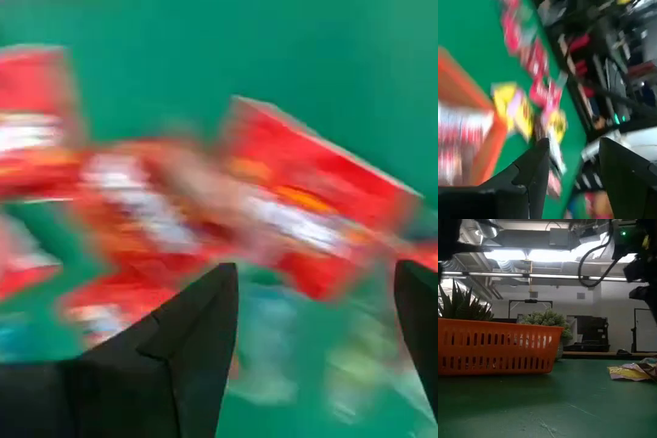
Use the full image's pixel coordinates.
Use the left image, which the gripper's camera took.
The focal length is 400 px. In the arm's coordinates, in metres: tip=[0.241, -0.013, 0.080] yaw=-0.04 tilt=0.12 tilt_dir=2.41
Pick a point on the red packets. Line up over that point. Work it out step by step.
Red packets: pixel (302, 201)
Spot straight below the gripper: (314, 212)
Error right in the picture ≈ -0.005 m
Error up in the picture ≈ 0.005 m
Picture right, in the arm's axes = (cos(yaw), sin(yaw)) = (cos(-0.04), sin(-0.04)) = (0.999, -0.040)
Picture up, in the arm's axes = (-sin(yaw), cos(yaw)) = (0.040, 0.999)
Move = error right × picture right + error up × picture up = -0.005 × (0.999, -0.040) + 0.005 × (0.040, 0.999) = (-0.005, 0.005) m
New position = tip + move = (0.241, -0.013) + (-0.005, 0.005) = (0.236, -0.008) m
Distance to move = √((-0.005)² + 0.005²) = 0.007 m
Lined up before moving (within 0.02 m)? 0.007 < 0.02, so yes
